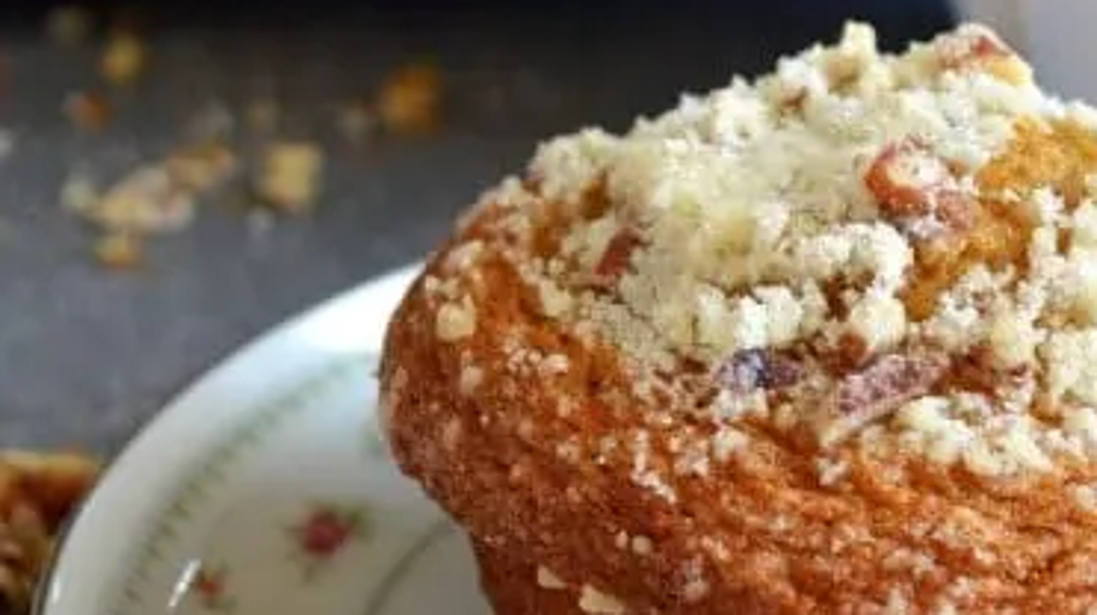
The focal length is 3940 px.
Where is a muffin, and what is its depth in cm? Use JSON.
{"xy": [853, 436], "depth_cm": 32.6}
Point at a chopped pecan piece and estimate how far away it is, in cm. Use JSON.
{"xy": [876, 394], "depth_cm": 32.8}
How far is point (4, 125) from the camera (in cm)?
48.3
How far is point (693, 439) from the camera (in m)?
0.33
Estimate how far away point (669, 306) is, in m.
0.33
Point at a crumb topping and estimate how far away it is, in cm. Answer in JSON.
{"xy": [903, 267], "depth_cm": 33.2}
